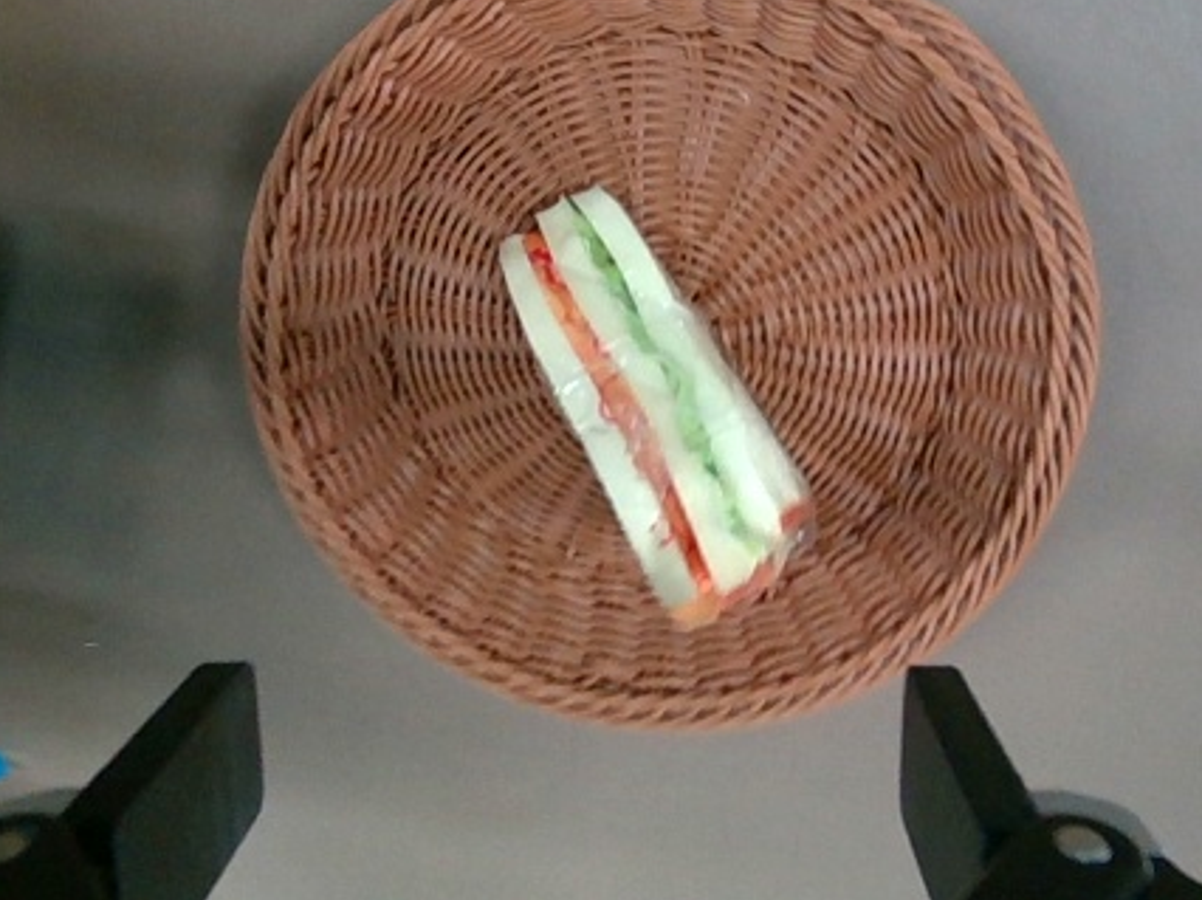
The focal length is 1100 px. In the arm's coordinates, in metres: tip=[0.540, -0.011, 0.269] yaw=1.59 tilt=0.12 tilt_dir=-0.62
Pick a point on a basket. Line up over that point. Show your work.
Basket: pixel (943, 148)
Where the gripper would land: (672, 336)
Error right in the image ≈ 0.090 m
Error up in the image ≈ 0.054 m
Image right, in the arm's axes = (cos(yaw), sin(yaw)) = (cos(1.59), sin(1.59)) = (-0.019, 1.000)
Image up, in the arm's axes = (-sin(yaw), cos(yaw)) = (-1.000, -0.019)
Move = error right × image right + error up × image up = 0.090 × (-0.019, 1.000) + 0.054 × (-1.000, -0.019) = (-0.056, 0.089) m
Target = tip + move = (0.540, -0.011) + (-0.056, 0.089) = (0.484, 0.078) m
Distance to move = √((-0.056)² + 0.089²) = 0.105 m
Lined up already (within 0.02 m)? 0.105 ≥ 0.02, so no
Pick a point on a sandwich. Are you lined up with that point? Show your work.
Sandwich: pixel (650, 402)
Where the gripper would land: (672, 336)
Error right in the image ≈ -0.006 m
Error up in the image ≈ -0.017 m
Image right, in the arm's axes = (cos(yaw), sin(yaw)) = (cos(1.59), sin(1.59)) = (-0.019, 1.000)
Image up, in the arm's axes = (-sin(yaw), cos(yaw)) = (-1.000, -0.019)
Move = error right × image right + error up × image up = -0.006 × (-0.019, 1.000) + (-0.017) × (-1.000, -0.019) = (0.017, -0.006) m
Target = tip + move = (0.540, -0.011) + (0.017, -0.006) = (0.557, -0.017) m
Distance to move = √(0.017² + (-0.006)²) = 0.018 m
Lined up (within 0.02 m)? 0.018 < 0.02, so yes
